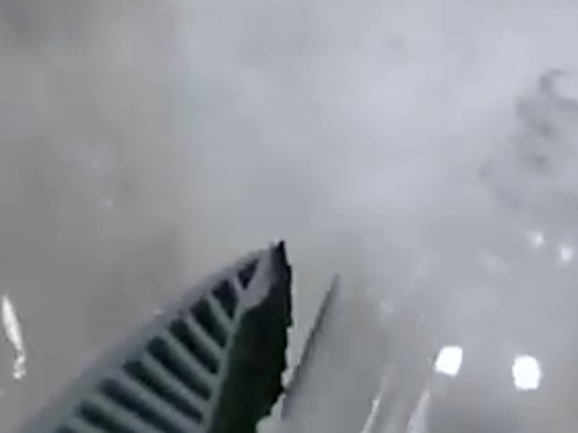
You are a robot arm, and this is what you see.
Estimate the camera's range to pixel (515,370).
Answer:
13.3 centimetres.
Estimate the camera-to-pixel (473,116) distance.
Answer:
12.5 centimetres.
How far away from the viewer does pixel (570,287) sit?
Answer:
12.9 centimetres.
